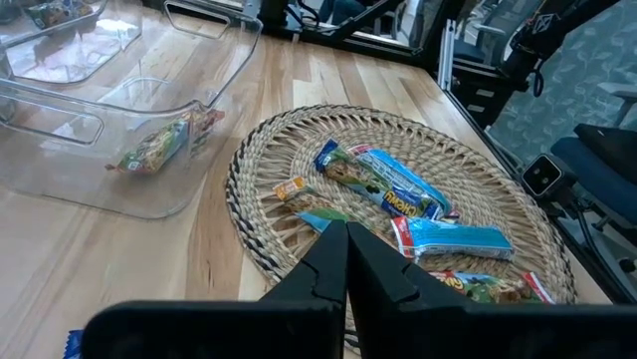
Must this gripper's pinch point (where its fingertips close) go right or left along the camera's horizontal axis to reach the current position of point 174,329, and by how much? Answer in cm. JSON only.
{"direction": "left", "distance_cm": 2.6}

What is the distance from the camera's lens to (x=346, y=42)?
742 millimetres

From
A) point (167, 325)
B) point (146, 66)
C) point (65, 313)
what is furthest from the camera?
point (146, 66)

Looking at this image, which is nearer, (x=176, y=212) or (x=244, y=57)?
(x=176, y=212)

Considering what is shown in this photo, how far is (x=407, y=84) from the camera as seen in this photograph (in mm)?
654

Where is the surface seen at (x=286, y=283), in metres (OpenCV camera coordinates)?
(-0.007, 0.020, 0.064)

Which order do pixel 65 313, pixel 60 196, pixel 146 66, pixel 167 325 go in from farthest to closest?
pixel 146 66, pixel 60 196, pixel 65 313, pixel 167 325

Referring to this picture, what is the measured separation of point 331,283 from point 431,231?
212mm

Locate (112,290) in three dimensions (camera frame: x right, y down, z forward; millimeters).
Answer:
(-138, 71, 211)

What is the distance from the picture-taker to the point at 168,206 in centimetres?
27.2

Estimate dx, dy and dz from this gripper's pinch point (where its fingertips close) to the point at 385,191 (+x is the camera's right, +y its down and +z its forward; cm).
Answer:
(4.9, -1.1, 18.7)

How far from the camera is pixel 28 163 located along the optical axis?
10.39 inches

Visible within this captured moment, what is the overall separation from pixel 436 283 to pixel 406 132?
390 millimetres

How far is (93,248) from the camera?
23.0 cm

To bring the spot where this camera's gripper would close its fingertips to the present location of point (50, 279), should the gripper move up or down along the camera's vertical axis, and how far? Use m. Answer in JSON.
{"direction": "down", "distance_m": 0.044}

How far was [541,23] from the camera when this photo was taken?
799mm

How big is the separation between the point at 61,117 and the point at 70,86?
0.372 ft

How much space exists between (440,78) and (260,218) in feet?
2.021

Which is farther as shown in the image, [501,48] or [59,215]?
[501,48]

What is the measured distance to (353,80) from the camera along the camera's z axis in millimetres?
598

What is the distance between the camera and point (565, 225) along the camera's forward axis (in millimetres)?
400

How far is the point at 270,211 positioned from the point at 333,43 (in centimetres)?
58.7

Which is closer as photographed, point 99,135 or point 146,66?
point 99,135

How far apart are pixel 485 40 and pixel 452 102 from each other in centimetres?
39.3

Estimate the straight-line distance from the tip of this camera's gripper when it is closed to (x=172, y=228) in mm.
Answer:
199

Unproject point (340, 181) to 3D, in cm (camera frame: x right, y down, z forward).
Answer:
(1.9, -0.1, 31.0)

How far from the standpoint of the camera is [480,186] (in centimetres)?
37.3
